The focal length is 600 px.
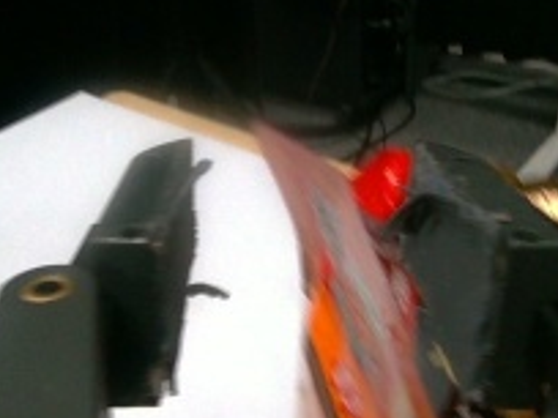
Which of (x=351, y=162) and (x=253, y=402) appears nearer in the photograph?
(x=253, y=402)

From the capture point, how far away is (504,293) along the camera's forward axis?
2.93 inches

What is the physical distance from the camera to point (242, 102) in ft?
5.99

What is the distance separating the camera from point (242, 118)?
6.030ft

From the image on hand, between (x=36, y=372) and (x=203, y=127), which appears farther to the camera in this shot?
(x=203, y=127)

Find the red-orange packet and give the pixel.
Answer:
(348, 329)

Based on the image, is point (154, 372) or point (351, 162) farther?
point (351, 162)

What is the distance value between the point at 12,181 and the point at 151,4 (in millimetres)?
1196

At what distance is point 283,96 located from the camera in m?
1.82

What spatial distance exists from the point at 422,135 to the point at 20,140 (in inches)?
55.73

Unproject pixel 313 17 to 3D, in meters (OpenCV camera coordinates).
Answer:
(0.098, -0.556, 1.697)

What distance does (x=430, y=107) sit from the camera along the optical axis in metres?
2.03

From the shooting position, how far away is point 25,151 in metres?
0.70

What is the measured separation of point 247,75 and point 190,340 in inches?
54.74

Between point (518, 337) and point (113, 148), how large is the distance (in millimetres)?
659

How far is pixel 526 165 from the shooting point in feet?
5.47

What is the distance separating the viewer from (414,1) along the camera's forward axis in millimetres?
1648

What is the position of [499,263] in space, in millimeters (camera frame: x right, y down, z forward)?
(26, 6, 74)
